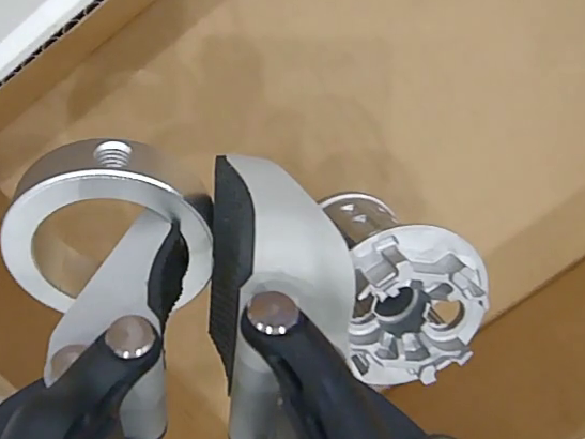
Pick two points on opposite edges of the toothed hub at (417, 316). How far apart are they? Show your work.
True size ~ 5.8 cm
Edge pixels: (400, 223), (430, 384)
Size in pixels = sqrt((430 - 400)**2 + (384 - 223)**2) = 164 px
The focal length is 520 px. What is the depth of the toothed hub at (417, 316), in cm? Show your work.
Distance from the camera = focal length * true size / size in pixels = 520 * 5.8 / 164 = 18.4 cm
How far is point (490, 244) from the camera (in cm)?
22.3
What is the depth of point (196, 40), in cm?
18.8
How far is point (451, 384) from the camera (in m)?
0.23
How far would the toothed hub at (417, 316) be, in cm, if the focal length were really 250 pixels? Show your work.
Distance from the camera = focal length * true size / size in pixels = 250 * 5.8 / 164 = 8.8 cm
